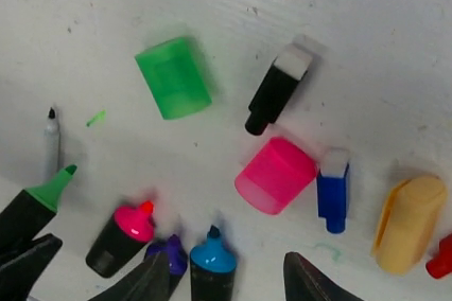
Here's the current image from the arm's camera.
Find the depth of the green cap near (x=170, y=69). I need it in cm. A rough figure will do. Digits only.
17
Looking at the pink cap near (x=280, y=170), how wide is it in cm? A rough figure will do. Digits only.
3
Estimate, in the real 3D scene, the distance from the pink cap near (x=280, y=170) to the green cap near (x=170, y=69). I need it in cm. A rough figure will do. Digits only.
6
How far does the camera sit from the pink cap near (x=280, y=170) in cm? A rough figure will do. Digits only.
18
